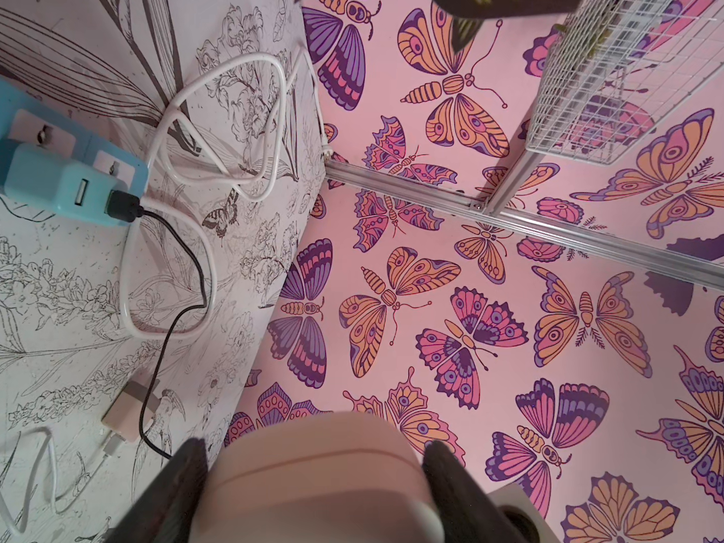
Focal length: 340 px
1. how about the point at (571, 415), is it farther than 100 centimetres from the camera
no
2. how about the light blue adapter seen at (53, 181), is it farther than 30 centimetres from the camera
no
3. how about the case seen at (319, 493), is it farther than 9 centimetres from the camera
no
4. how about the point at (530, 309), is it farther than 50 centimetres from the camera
yes
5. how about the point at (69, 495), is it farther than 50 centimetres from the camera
no
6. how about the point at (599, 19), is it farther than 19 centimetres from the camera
yes
